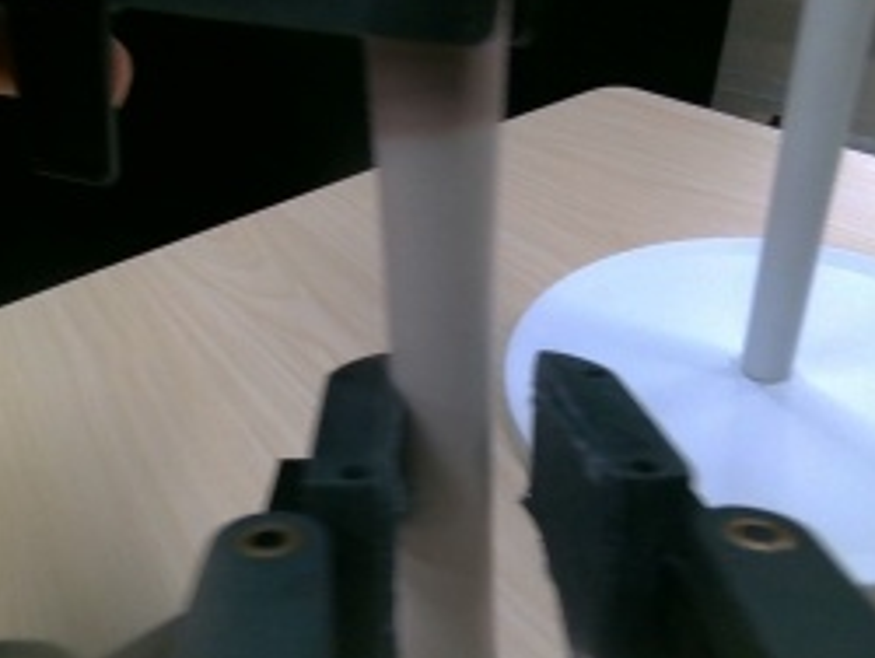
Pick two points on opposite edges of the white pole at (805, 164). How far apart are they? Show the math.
Physical span ≈ 1.7 cm
Edge pixels: (780, 158), (834, 171)
Apparent span = √((834 - 780)² + (171 - 158)²) = 56 px
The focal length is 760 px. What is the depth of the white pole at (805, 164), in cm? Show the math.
Depth = focal length · physical span / apparent span = 760 · 1.7 / 56 = 23.1 cm
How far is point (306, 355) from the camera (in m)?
0.369
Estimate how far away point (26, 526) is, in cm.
30.0
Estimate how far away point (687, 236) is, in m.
0.416
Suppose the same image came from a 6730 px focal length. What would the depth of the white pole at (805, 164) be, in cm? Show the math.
Depth = focal length · physical span / apparent span = 6730 · 1.7 / 56 = 204.3 cm
